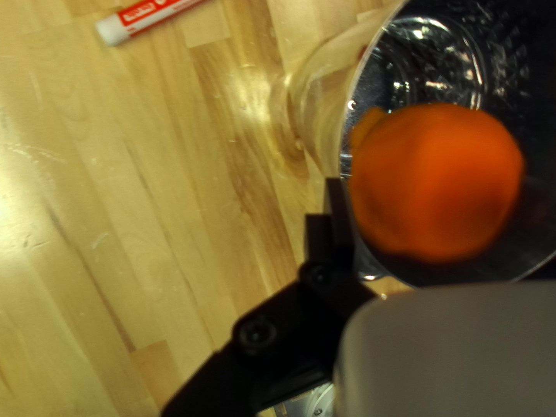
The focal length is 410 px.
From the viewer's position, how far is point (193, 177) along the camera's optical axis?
34.9cm

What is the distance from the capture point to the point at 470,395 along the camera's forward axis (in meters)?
0.060

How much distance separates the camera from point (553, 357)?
0.065 metres

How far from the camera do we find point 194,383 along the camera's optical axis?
0.086m

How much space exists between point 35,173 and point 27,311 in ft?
0.406

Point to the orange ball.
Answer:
(436, 186)

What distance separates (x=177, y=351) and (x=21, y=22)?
30.5 cm

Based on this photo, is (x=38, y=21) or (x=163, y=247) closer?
(x=38, y=21)

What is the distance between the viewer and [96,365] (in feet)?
1.271

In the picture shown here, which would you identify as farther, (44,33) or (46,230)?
(46,230)

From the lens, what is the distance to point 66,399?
1.285 feet

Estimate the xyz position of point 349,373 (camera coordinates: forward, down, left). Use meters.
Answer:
(0.068, 0.027, -0.012)

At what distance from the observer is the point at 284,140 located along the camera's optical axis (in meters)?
0.359

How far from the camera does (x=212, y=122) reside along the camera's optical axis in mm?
337

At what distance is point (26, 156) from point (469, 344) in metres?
0.335

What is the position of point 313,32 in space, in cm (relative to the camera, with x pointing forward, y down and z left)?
(33.3, -14.4, -2.9)

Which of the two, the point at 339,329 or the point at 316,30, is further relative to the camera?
the point at 316,30

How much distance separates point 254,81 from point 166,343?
0.258 metres
